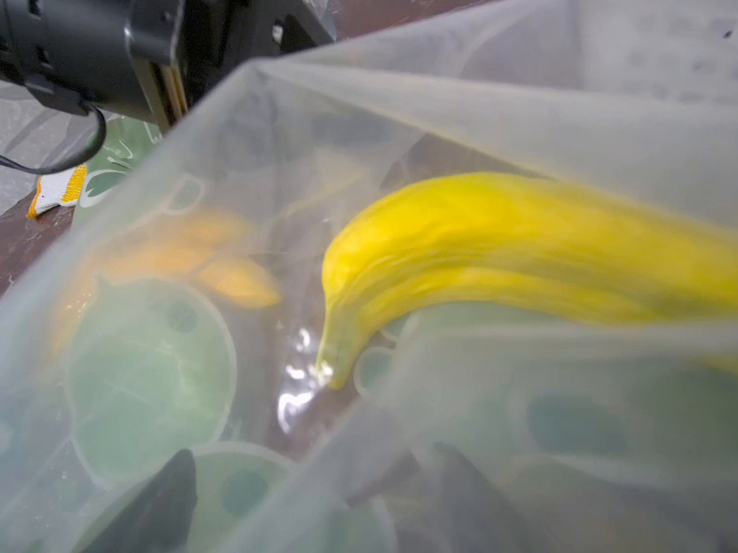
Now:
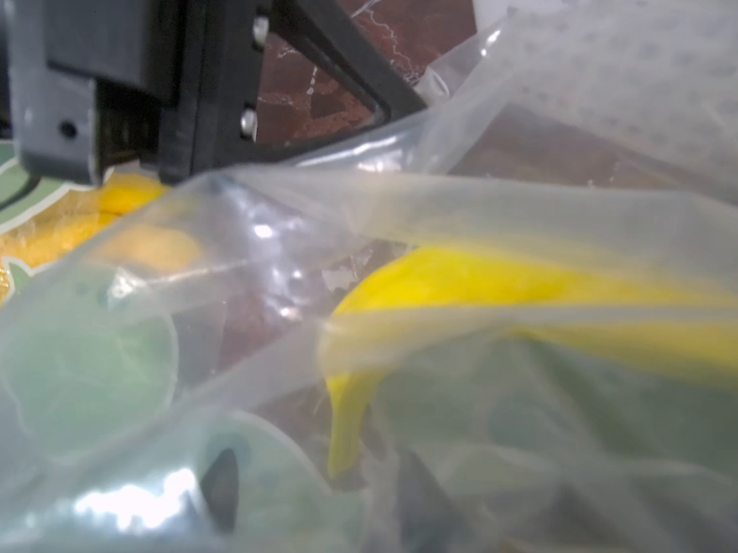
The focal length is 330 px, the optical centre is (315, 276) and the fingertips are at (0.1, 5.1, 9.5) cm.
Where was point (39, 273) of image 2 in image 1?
[120, 285]
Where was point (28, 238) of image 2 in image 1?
[117, 254]
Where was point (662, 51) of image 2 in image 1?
out of view
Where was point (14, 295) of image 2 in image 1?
[95, 302]
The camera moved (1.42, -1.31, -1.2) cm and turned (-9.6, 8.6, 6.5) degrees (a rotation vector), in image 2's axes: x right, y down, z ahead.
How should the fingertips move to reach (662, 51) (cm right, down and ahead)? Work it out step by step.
Match in image 1: out of view, so can't triangulate
Estimated depth ~ 11.8 cm
Right of the camera ~ 12.5 cm
Down from the camera ~ -7.5 cm
Offset = (right, down, depth) - fingertips = (12.5, -7.5, 11.8) - (0.1, 5.1, 9.5) = (12.4, -12.6, 2.3) cm
Would the fingertips close on that exact spot? no
